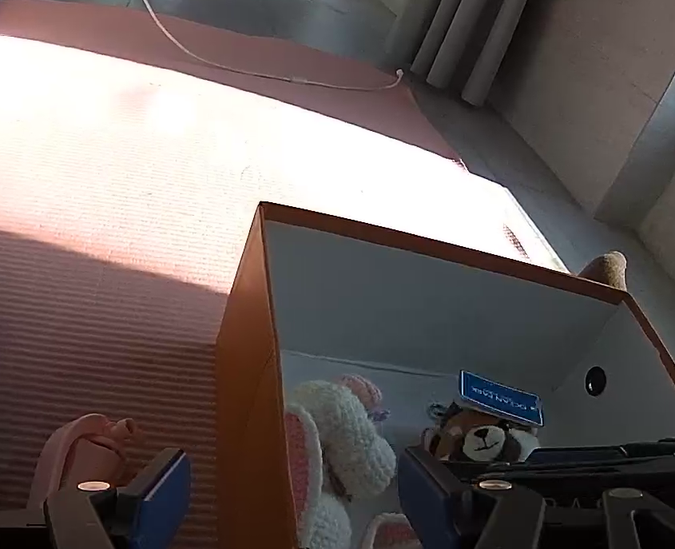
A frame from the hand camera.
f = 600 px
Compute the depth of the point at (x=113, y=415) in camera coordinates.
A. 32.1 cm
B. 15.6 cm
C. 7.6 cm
A
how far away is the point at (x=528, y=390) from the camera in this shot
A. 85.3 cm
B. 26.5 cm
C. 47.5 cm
C
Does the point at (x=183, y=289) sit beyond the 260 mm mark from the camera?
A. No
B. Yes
B
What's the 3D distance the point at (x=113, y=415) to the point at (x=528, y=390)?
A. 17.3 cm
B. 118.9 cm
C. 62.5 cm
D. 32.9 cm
D
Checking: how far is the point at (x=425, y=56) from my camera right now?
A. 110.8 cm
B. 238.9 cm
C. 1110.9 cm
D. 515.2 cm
A
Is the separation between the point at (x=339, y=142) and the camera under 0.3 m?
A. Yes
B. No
B
